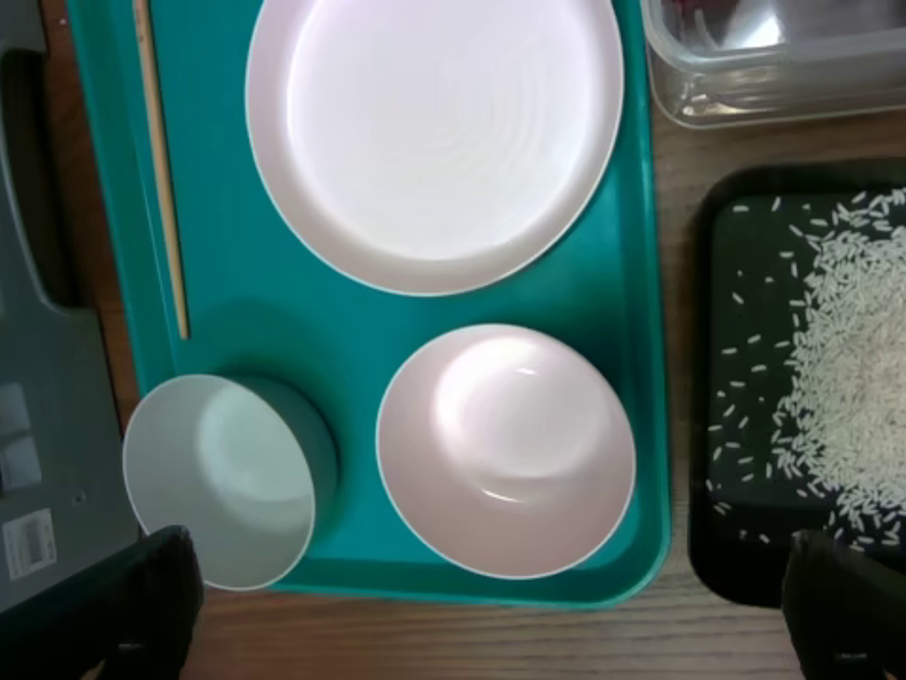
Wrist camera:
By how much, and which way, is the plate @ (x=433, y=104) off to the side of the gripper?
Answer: left 2.9 centimetres
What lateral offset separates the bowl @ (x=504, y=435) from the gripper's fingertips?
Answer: right 0.7 centimetres
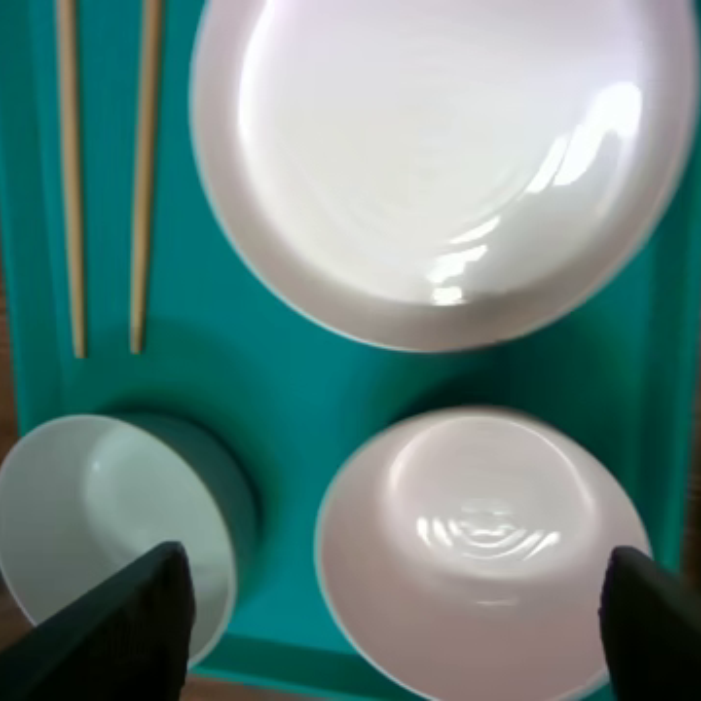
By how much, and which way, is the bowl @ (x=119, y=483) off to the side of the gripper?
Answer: left 13.7 centimetres
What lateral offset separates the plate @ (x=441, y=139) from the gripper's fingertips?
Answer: right 1.7 centimetres
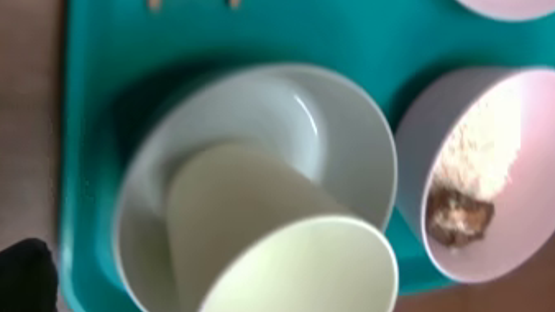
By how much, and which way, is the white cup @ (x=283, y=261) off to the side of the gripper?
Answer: left 0.8 centimetres
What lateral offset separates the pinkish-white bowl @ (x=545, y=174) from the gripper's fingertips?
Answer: right 14.2 centimetres
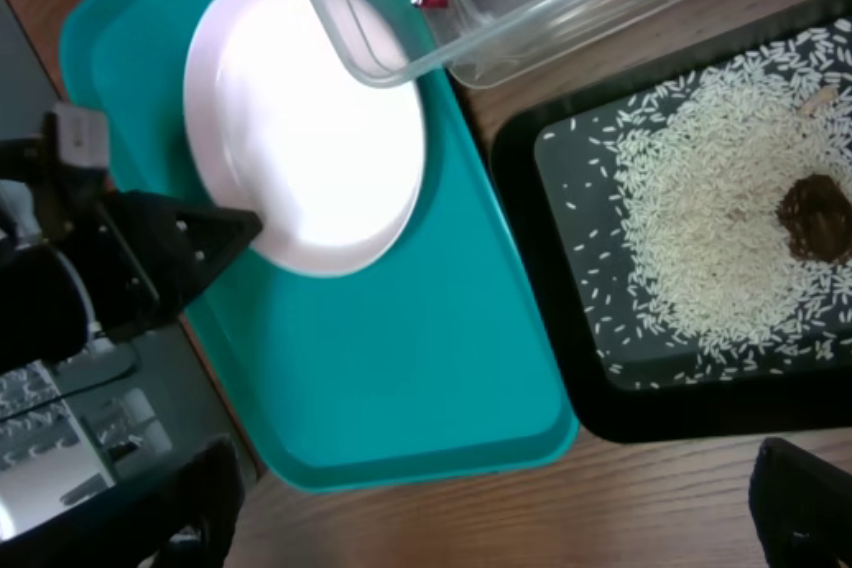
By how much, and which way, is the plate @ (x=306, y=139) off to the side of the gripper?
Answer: left 12.5 centimetres
